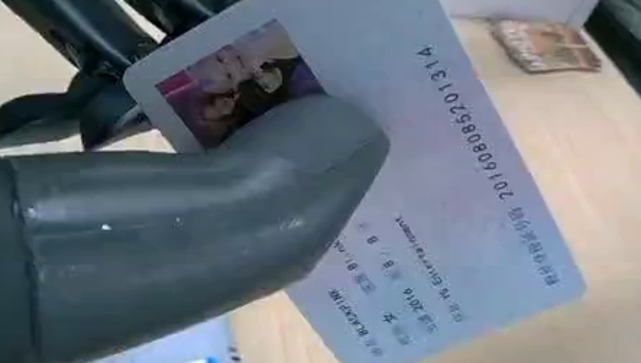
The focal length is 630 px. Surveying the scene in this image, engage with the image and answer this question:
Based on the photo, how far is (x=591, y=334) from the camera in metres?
0.319

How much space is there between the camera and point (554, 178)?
391mm

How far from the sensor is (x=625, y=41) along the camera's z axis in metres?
0.651

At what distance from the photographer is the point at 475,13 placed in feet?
1.602

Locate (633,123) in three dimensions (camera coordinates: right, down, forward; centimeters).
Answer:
(23.1, -4.3, 45.2)

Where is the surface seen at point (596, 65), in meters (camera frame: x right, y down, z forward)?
(0.221, -0.093, 0.485)

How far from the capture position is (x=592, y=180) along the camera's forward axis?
39.9 centimetres

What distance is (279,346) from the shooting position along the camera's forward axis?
27.3 centimetres

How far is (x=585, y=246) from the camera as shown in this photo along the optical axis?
14.08 inches

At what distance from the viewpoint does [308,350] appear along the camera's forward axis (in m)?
0.275

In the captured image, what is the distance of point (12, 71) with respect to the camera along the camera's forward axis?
12.96 inches
